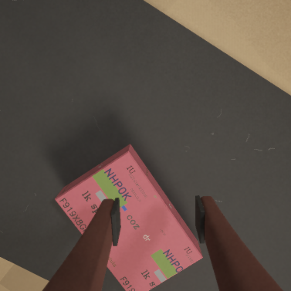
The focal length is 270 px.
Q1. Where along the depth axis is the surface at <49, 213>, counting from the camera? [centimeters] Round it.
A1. Depth: 22 cm.

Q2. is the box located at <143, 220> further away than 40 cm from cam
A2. no

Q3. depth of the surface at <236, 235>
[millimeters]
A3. I'd say 112 mm.

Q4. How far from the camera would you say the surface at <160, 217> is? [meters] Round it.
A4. Around 0.20 m.

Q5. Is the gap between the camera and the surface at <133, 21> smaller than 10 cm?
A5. no

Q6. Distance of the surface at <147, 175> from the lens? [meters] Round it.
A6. I'd estimate 0.19 m.

